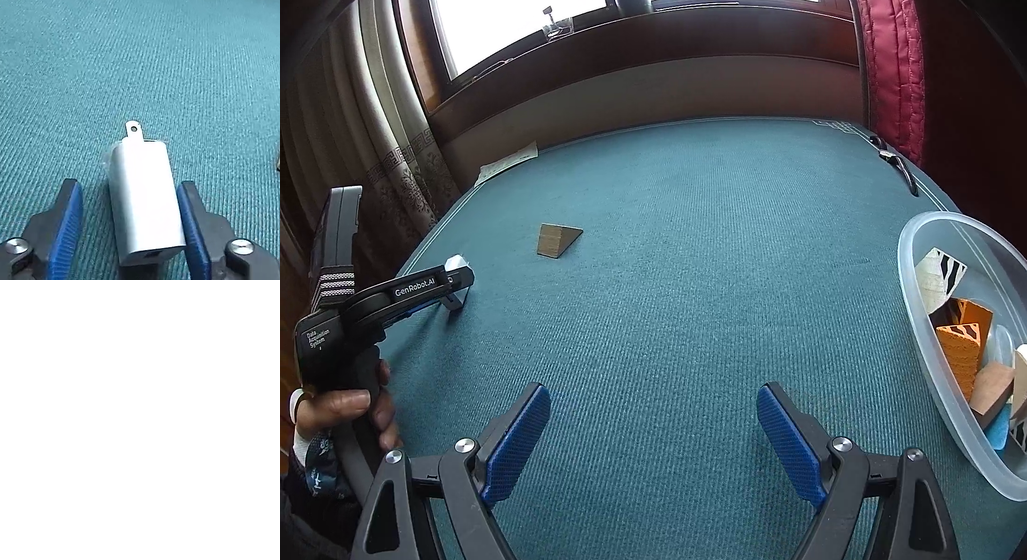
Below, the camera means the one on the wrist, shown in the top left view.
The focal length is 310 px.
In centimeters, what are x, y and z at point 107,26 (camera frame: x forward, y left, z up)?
(20.5, 2.3, 8.0)

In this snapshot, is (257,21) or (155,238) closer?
(155,238)

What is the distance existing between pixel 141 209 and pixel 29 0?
0.620 feet

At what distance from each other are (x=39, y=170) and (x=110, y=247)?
0.047 meters

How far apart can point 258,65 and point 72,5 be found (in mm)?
149

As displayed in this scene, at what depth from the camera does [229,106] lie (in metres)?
0.183

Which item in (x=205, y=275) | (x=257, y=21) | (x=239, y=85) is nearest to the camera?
(x=205, y=275)

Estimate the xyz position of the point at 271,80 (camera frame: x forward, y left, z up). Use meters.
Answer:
(0.207, -0.097, 0.042)

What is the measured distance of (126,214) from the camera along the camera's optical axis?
0.339 ft

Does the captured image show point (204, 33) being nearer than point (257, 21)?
Yes

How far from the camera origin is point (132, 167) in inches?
4.37

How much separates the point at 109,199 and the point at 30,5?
6.34 inches

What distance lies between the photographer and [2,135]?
5.48 inches

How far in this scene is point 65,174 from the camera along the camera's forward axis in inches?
5.31

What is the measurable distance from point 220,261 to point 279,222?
0.082 m

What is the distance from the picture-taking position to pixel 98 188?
13.5cm

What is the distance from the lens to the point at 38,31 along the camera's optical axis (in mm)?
188

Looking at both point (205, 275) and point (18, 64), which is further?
point (18, 64)

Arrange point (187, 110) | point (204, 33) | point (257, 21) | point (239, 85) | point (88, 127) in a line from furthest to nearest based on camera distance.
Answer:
1. point (257, 21)
2. point (204, 33)
3. point (239, 85)
4. point (187, 110)
5. point (88, 127)

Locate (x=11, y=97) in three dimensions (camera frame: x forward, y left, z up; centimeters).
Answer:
(15.3, 6.9, 2.1)

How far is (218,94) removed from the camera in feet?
0.613

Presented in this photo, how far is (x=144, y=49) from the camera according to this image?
19.8cm

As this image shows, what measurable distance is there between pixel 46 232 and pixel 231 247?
0.053 m
